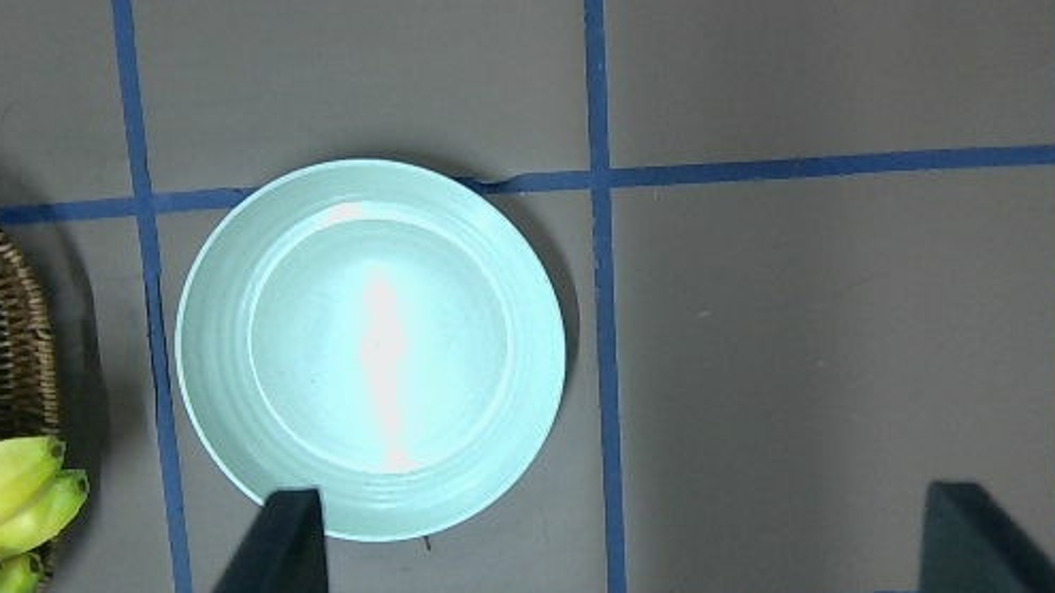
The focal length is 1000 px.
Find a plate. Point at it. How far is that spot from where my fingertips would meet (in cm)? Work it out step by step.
Where the fingertips would meet: pixel (621, 507), depth ≈ 15.9 cm
Plate: pixel (369, 342), depth ≈ 52.1 cm
Ahead = object depth - fingertip depth = 52.1 - 15.9 = 36.2 cm
Right of the fingertips ≈ -10.5 cm
Down from the fingertips ≈ 0.2 cm
Distance = √(ahead² + right² + down²) = √(36.2² + (-10.5)² + 0.2²) = 37.7 cm
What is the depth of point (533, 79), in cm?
50.4
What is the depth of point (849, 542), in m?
0.53
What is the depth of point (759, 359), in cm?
52.0
